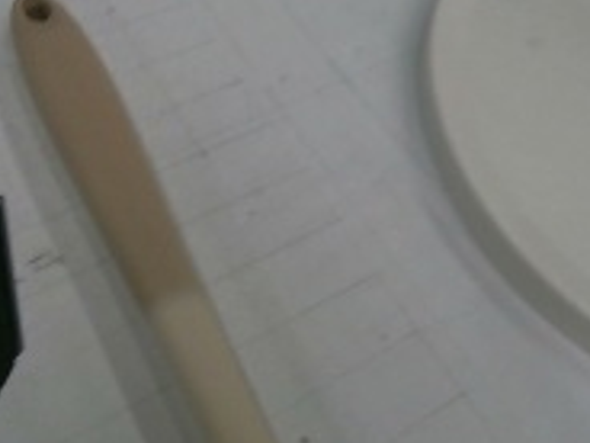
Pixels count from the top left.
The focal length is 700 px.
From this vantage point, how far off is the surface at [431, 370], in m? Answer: Its depth is about 0.185 meters.
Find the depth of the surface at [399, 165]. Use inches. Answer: The surface at [399, 165] sits about 8.5 inches away.
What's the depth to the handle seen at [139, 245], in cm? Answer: Somewhere near 18.1 centimeters.
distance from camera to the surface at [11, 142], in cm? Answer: The camera is 20.2 centimeters from the surface at [11, 142].
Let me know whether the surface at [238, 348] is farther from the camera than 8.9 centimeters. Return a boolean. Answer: True
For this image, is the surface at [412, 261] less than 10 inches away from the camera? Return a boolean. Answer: True
